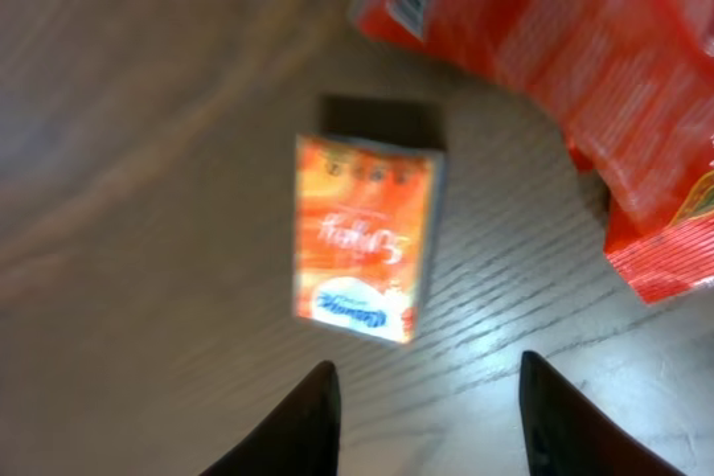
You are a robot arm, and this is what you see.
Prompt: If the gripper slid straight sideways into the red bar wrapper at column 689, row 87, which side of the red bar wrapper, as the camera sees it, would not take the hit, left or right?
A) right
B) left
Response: A

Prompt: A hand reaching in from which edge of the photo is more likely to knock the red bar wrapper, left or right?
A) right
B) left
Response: A

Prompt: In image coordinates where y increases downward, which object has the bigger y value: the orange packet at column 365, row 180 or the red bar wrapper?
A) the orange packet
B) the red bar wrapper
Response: A

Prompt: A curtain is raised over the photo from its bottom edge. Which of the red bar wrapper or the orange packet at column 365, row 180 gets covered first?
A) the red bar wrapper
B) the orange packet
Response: B

